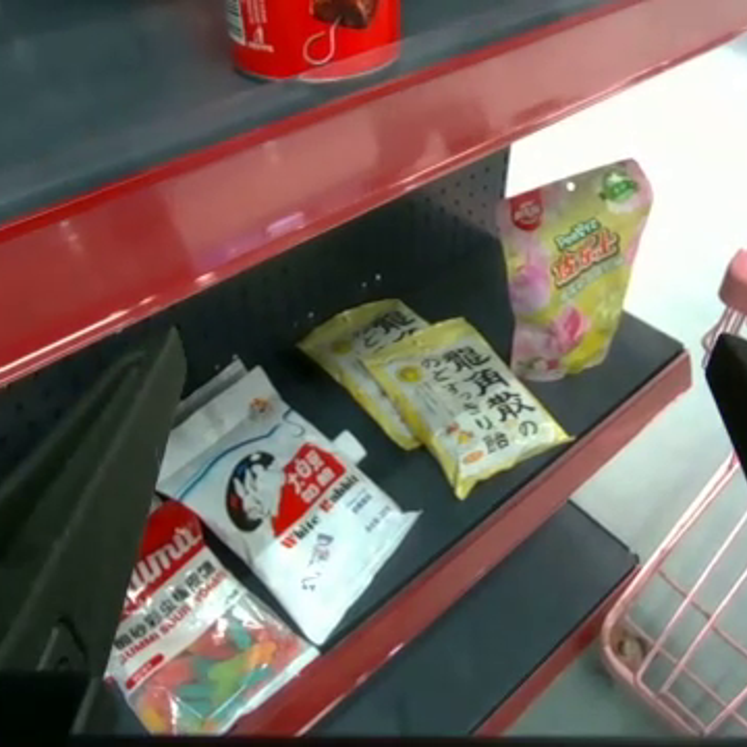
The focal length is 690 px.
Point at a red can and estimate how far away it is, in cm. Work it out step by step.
Position in the image: (310, 40)
Edge pixels: (233, 40), (397, 40)
Size in pixels = 397 - 233 = 164 px
Physical size ≈ 5.9 cm
Distance from the camera = focal length * physical size / size in pixels = 690 * 5.9 / 164 = 24.8 cm
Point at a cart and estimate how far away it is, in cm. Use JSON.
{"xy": [706, 642], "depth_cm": 99.1}
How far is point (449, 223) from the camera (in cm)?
80.8
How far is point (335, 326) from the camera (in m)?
0.74
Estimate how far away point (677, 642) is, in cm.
99.1
